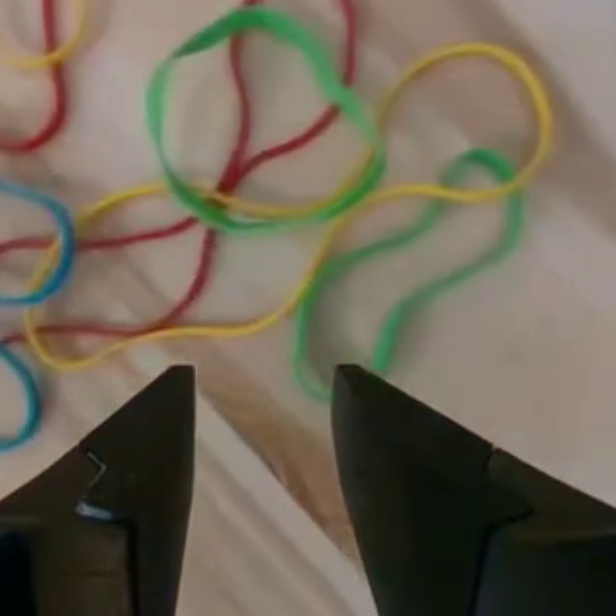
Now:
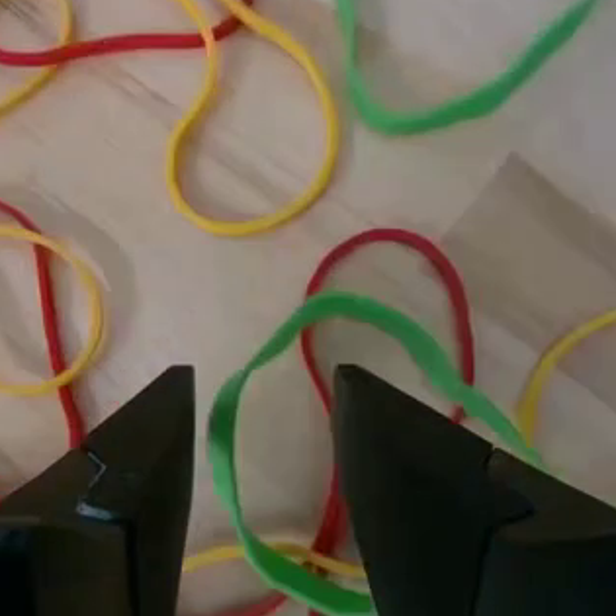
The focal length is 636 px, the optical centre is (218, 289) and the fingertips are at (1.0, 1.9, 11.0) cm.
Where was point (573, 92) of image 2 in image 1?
out of view
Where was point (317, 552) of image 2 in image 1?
[219, 192]
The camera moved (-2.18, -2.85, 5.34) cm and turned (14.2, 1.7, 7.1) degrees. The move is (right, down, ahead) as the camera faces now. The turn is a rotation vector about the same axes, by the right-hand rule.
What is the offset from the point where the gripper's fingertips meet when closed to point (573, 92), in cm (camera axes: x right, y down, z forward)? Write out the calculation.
Match in image 1: out of view, so can't triangulate
Depth by eye ≈ 11.9 cm
Right of the camera = (x − centre x) × depth ÷ focal length = (573 − 218) × 11.9 ÷ 636 = 6.6 cm
Down from the camera = (y − centre y) × depth ÷ focal length = (92 − 289) × 11.9 ÷ 636 = -3.7 cm
Offset = (right, down, depth) − fingertips = (6.6, -3.7, 11.9) − (1.0, 1.9, 11.0) = (5.6, -5.6, 0.9) cm
Between the fingers? no
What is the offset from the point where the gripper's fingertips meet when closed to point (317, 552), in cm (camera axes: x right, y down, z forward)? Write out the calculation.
Match in image 1: (219, 192)
Lens distortion: small
Corrected for the turn = (219, 192) rotated by (-14.2, -1.7, -7.1) degrees = (198, 352)
Parallax in y = 352 − 552 = -200 px
Pixels from centre = 352 − 289 = 63 px
Depth = (focal length × move down − pixels from centre × move ahead) ÷ parallax = (636 × (-2.85) − 63 × 5.34) ÷ (-200) = (-1812.6 − 336.42) ÷ (-200) = -2149.02 ÷ (-200) = 10.7 cm
Right of the camera = (x − centre x) × depth ÷ focal length = (317 − 218) × 10.7 ÷ 636 = 1.7 cm
Down from the camera = (y − centre y) × depth ÷ focal length = (552 − 289) × 10.7 ÷ 636 = 4.4 cm
Offset = (right, down, depth) − fingertips = (1.7, 4.4, 10.7) − (1.0, 1.9, 11.0) = (0.7, 2.5, -0.3) cm
Between the fingers? no
